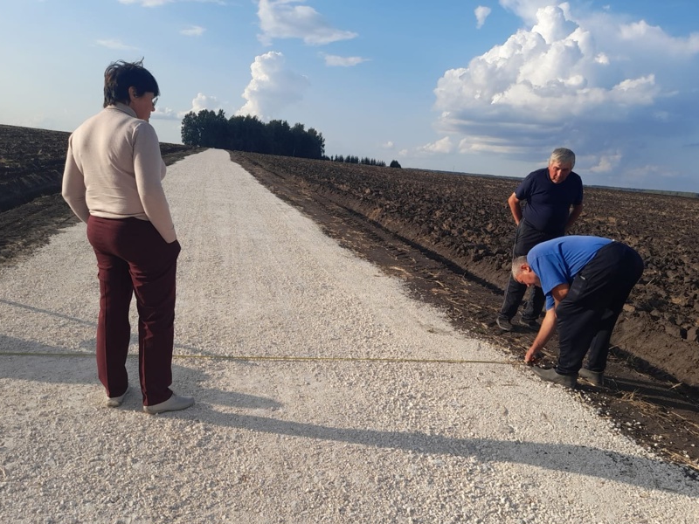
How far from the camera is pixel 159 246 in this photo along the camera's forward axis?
3.04 meters

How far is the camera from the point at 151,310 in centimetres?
309

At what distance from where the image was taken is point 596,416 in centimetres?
388

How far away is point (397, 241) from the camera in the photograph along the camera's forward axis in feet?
35.2

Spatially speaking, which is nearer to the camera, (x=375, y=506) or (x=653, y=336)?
(x=375, y=506)

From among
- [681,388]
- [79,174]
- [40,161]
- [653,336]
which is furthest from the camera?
[40,161]

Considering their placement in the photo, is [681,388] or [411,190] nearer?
[681,388]

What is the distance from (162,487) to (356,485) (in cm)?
100

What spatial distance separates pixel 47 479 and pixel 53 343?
6.23 feet

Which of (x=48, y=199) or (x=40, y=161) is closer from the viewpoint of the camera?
(x=48, y=199)

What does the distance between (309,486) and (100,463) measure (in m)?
1.12

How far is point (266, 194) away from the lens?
1770 centimetres

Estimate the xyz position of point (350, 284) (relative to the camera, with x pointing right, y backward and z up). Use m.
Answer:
(0.02, -6.91, -0.30)

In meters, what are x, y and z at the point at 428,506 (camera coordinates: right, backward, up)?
(0.41, -2.68, -1.27)

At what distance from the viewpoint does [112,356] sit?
3.22m

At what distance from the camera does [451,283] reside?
7.49m

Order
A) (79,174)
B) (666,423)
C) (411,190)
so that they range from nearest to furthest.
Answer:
(79,174) < (666,423) < (411,190)

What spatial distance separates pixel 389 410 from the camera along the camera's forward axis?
3.60m

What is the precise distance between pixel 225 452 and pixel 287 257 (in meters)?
5.34

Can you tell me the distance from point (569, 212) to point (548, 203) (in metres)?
0.35

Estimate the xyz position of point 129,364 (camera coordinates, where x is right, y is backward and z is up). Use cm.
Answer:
(-169, -396, -79)

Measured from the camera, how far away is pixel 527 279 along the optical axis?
4.48 metres

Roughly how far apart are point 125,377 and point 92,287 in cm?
287
